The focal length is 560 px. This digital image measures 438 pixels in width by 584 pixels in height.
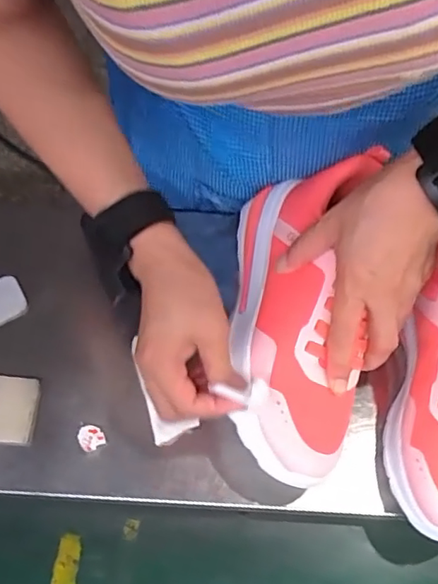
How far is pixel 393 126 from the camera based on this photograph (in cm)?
44.2

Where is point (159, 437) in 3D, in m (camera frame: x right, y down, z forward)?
(-0.047, 0.116, 0.427)

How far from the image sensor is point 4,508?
425mm

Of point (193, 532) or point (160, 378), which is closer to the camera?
point (160, 378)

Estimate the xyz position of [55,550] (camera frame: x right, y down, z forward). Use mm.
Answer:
(-131, 207, 418)

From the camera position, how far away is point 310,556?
0.419 meters

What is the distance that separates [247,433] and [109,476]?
0.387 ft

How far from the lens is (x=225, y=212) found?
552 mm

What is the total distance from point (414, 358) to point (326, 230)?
0.428 feet

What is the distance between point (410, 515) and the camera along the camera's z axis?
38.0cm

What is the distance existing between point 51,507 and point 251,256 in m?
0.256

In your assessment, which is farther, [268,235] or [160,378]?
[268,235]

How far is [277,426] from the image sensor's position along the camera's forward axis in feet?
1.218

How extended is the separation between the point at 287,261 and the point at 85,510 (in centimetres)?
25.2

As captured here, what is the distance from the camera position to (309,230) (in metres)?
0.395

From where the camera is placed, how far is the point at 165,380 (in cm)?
35.8

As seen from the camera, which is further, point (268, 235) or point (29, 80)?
point (268, 235)

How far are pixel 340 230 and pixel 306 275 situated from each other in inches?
1.59

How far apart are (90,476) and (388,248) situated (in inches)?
10.56

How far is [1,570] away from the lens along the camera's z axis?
1.334ft

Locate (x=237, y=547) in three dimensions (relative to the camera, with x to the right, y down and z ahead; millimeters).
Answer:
(15, 200, 412)
